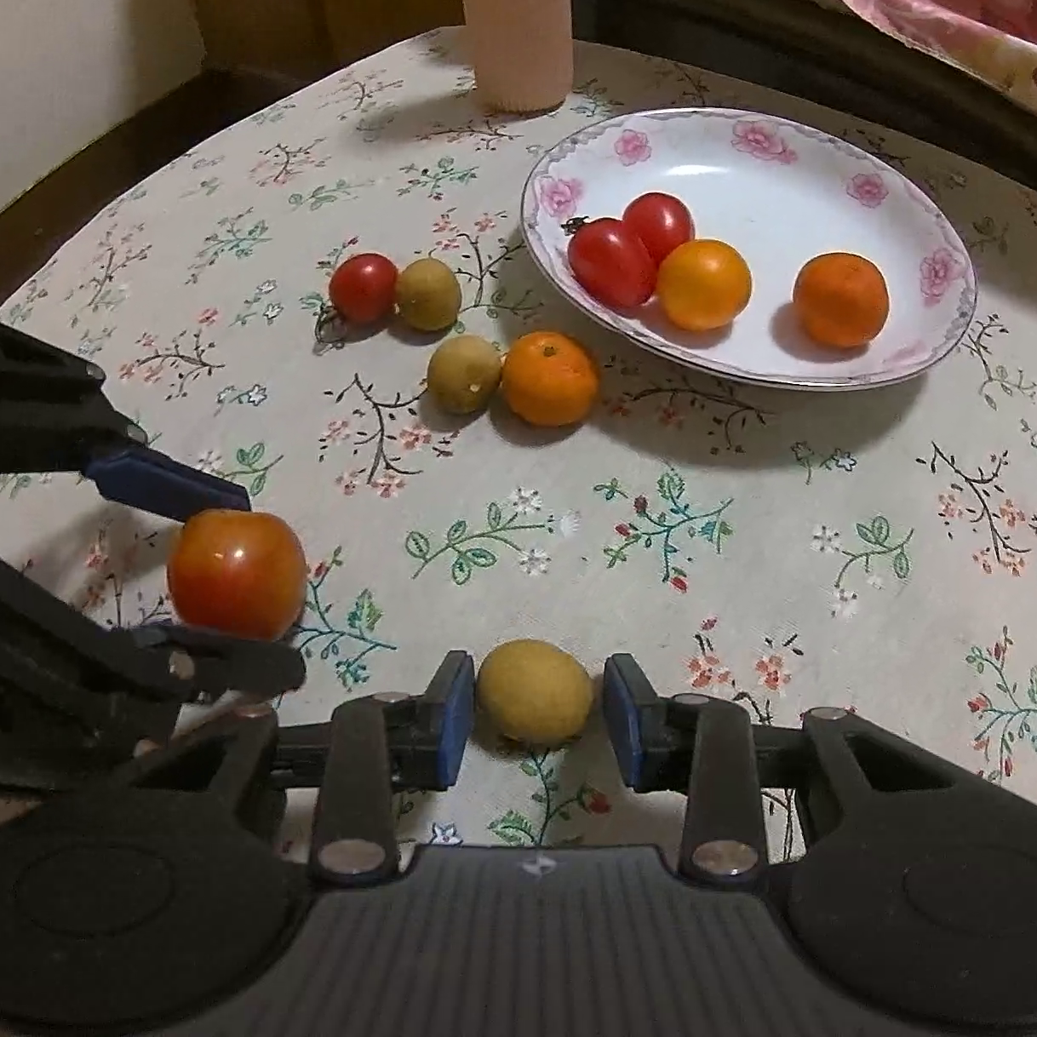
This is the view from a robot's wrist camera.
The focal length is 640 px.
From the camera, how far is the flowered plate at pixel (x=779, y=189) in meters?
=> 0.257 m.
Which is further off, the red cherry tomato at pixel (x=235, y=570) or the small orange fruit at pixel (x=547, y=369)?
=> The small orange fruit.
The small orange fruit at pixel (x=547, y=369) width in meters?
=> 0.031 m.
The small tan fruit at pixel (x=533, y=689) less wide than 0.01 m? True or false?
=> False.
What's the depth to the small tan fruit at pixel (x=533, y=689) in meters?
=> 0.135 m.
